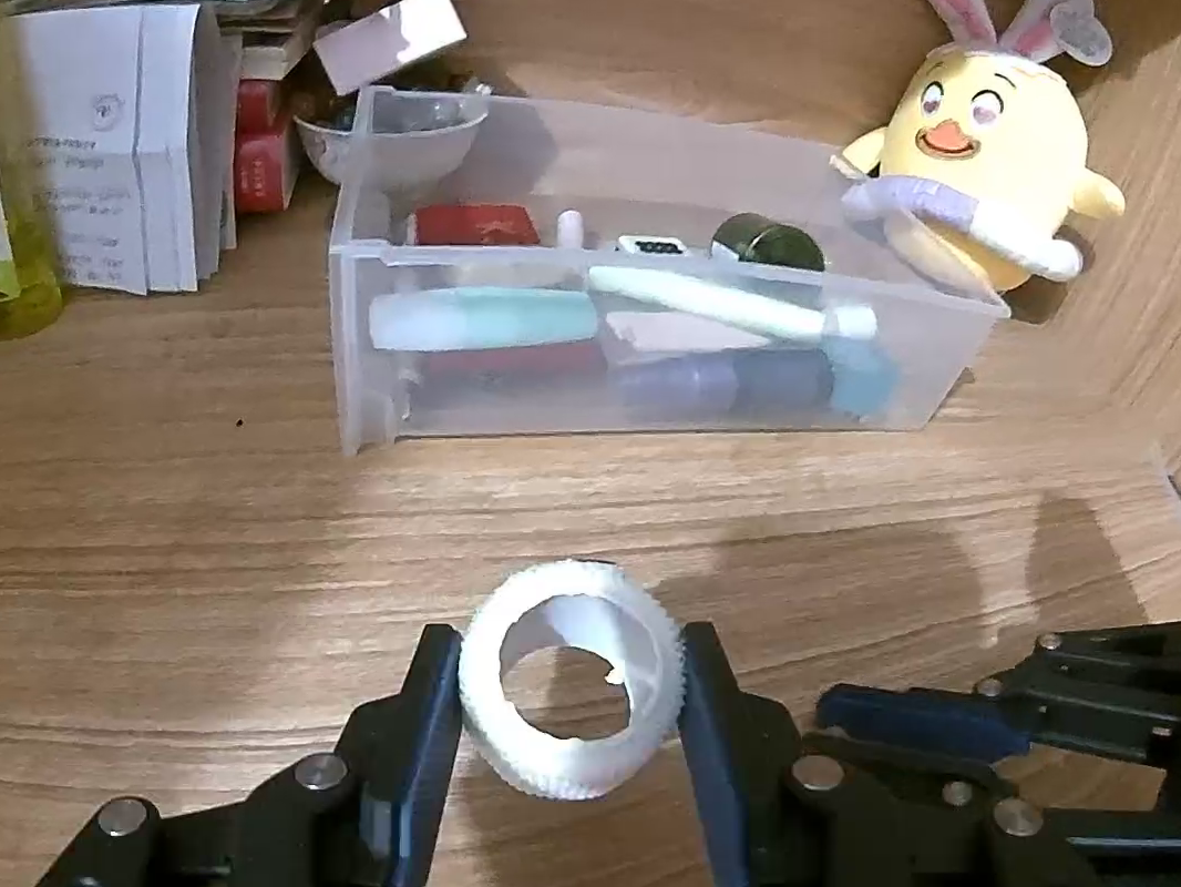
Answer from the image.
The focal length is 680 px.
1. Would pushing the white ridged tape roll to the right, as seen from the camera, move it toward the yellow-green bottle @ (8, 257)?
No.
2. With the photo rotated by two full turns, is the yellow-green bottle @ (8, 257) to the left or right of the white ridged tape roll?
Left.
3. Suppose a person claims the white ridged tape roll is closer to the lens than the yellow-green bottle @ (8, 257). Is that person wrong or right?
Right.
